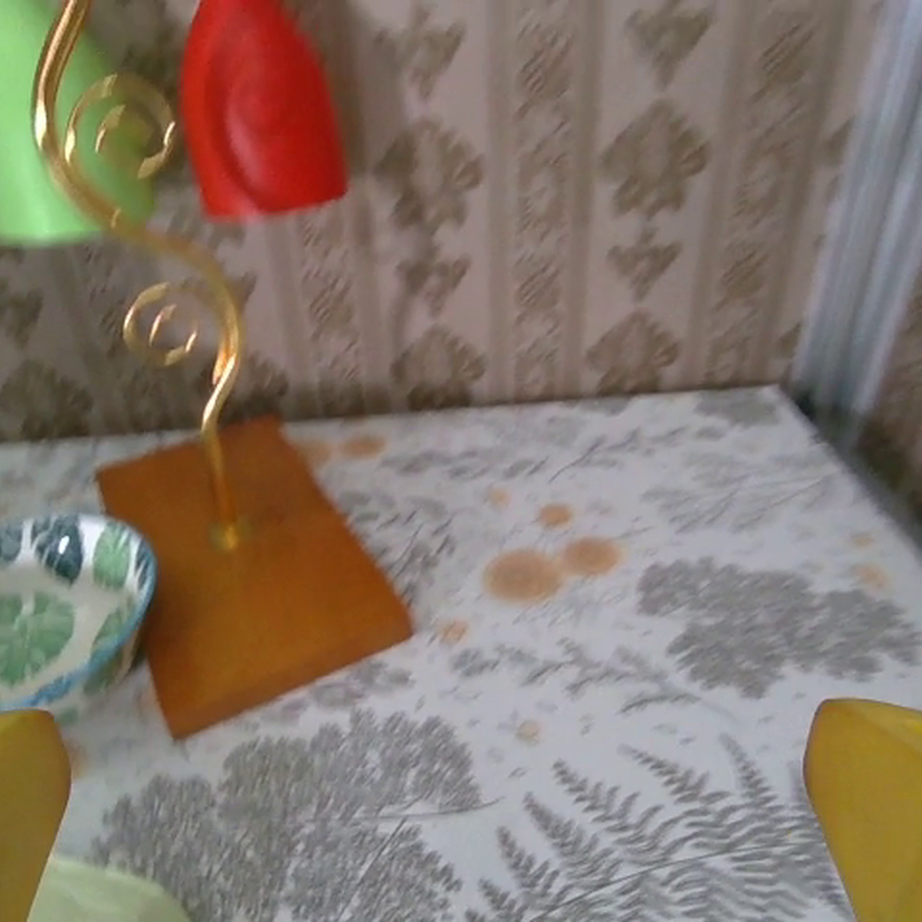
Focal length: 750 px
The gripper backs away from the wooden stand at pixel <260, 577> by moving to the right.
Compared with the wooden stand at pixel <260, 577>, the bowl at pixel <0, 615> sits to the left in the photo.
